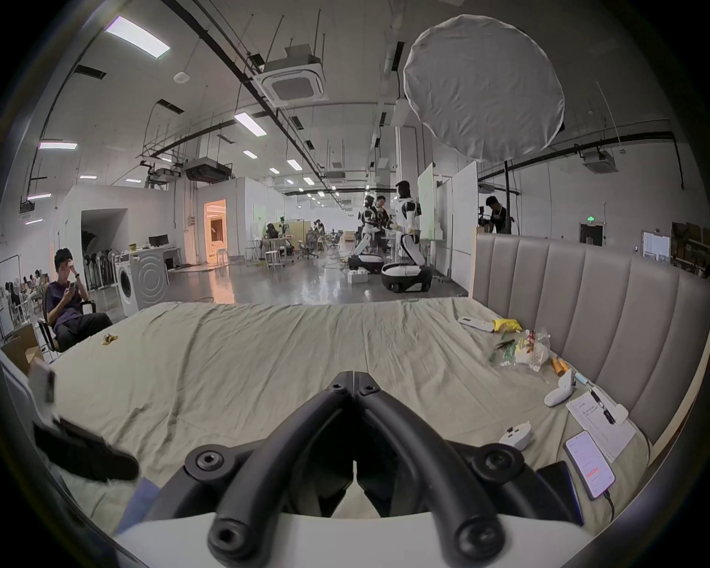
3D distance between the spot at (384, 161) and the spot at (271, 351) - 7.55 m.
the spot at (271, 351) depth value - 0.59 m.
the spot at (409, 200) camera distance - 2.61 m.
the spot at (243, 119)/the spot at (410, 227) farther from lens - The spot at (243, 119).
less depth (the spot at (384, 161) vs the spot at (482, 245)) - The spot at (482, 245).
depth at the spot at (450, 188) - 3.07 m.
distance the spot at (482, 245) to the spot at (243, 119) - 4.87 m.
